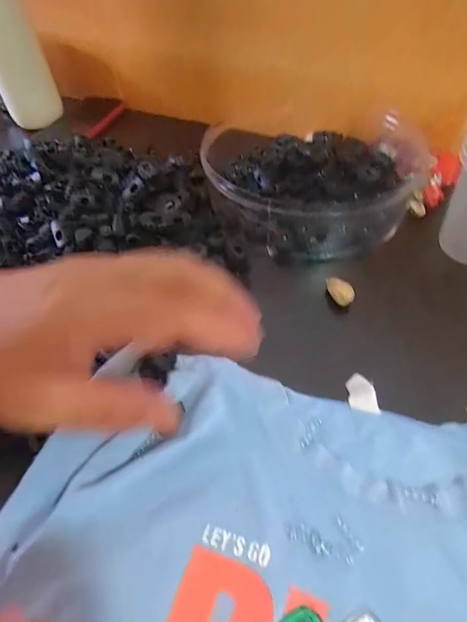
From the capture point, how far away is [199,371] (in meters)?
0.238

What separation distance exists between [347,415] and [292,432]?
3.5 cm

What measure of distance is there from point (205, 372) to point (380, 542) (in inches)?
5.09

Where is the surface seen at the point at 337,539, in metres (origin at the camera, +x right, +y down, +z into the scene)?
(0.052, 0.114, 0.187)

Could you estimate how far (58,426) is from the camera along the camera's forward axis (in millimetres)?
145

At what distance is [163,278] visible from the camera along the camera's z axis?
0.150 meters

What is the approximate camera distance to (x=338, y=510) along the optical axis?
0.195 m

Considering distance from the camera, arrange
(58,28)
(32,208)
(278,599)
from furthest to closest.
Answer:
(58,28)
(32,208)
(278,599)

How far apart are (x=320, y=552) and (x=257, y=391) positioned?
88 millimetres

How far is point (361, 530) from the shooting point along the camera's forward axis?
0.189 metres

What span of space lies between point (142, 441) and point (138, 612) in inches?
3.03

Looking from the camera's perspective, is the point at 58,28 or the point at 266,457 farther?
the point at 58,28

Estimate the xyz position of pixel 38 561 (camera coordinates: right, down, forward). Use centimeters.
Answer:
(-9.6, 12.3, 18.4)

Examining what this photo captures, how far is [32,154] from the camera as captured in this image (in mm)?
311

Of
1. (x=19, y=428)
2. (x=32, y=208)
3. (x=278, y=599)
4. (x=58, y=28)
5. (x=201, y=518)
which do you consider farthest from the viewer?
(x=58, y=28)

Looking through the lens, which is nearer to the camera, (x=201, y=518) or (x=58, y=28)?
(x=201, y=518)

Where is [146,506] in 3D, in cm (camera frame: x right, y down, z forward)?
(-4.5, 10.3, 19.6)

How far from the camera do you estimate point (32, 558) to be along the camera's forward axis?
184mm

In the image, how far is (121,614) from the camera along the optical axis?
0.566 feet

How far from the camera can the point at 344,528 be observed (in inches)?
7.46

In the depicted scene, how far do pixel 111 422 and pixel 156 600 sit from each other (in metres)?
0.095

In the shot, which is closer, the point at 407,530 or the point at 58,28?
the point at 407,530

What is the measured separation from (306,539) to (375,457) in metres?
0.059
